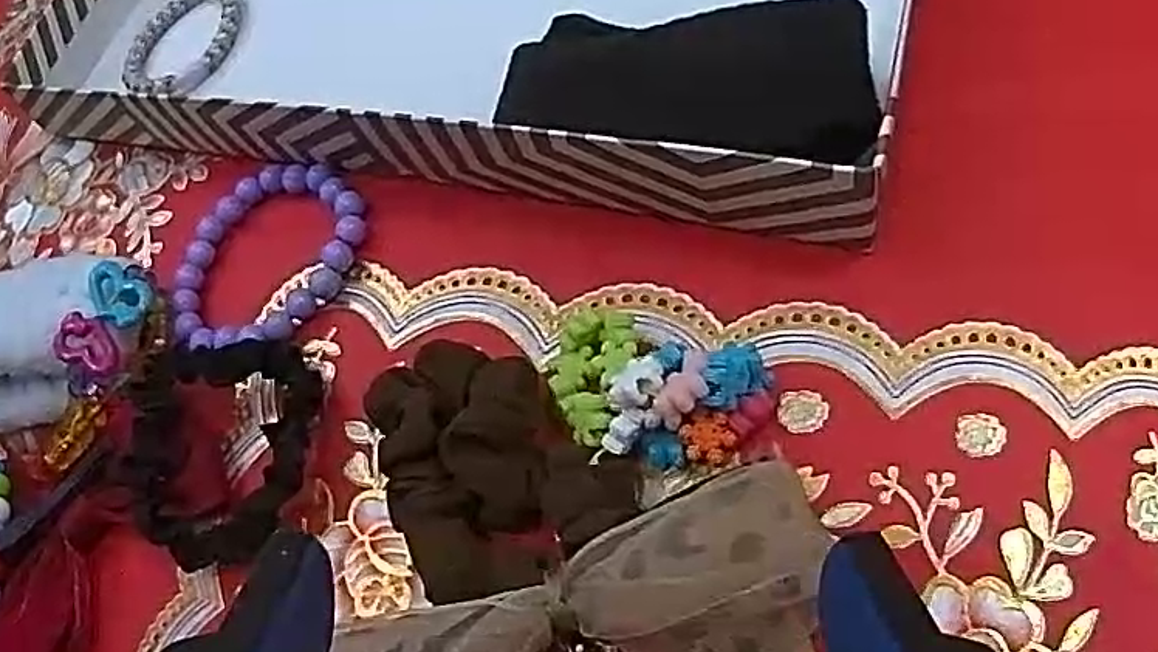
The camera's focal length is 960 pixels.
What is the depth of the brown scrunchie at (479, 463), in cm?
23.4
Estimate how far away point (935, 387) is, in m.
0.22
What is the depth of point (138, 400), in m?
0.25
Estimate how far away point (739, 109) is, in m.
0.23
